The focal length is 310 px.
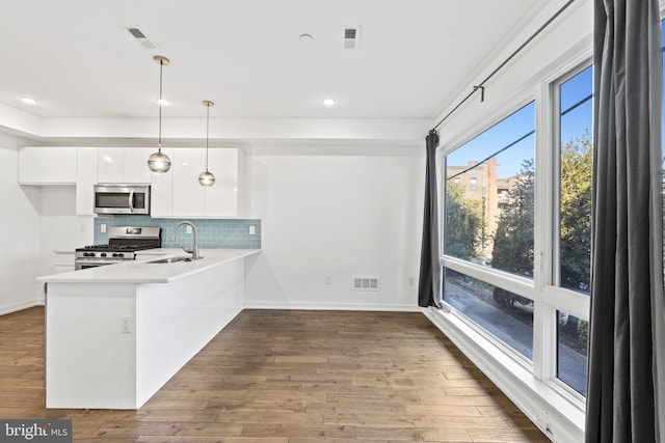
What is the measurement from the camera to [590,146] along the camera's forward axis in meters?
1.85

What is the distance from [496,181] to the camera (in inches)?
117

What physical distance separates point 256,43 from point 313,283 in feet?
10.6

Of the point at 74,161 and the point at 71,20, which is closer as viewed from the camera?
the point at 71,20

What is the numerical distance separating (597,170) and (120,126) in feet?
17.0

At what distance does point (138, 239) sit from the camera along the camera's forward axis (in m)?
4.64

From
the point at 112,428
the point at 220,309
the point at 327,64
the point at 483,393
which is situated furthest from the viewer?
the point at 220,309

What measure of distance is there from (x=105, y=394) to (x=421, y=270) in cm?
346

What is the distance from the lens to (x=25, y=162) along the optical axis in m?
4.34

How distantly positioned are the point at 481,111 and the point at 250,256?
352 centimetres

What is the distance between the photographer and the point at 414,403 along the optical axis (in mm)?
2225

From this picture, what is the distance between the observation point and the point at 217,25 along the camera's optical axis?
7.51 ft

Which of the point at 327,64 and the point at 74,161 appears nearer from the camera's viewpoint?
the point at 327,64

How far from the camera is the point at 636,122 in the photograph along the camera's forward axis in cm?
121

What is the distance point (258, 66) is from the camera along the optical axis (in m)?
2.89

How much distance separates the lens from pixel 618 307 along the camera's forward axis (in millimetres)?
1252

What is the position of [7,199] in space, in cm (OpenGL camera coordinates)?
(-447, 30, -427)

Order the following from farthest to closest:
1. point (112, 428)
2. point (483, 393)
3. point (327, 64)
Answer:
point (327, 64) → point (483, 393) → point (112, 428)

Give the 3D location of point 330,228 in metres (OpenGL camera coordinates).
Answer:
(-0.02, -0.11, -4.64)

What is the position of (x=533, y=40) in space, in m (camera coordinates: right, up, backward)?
(1.38, 1.24, -2.13)

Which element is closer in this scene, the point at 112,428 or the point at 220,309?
the point at 112,428

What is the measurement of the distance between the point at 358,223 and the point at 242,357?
8.06 ft

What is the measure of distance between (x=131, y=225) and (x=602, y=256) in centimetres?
536
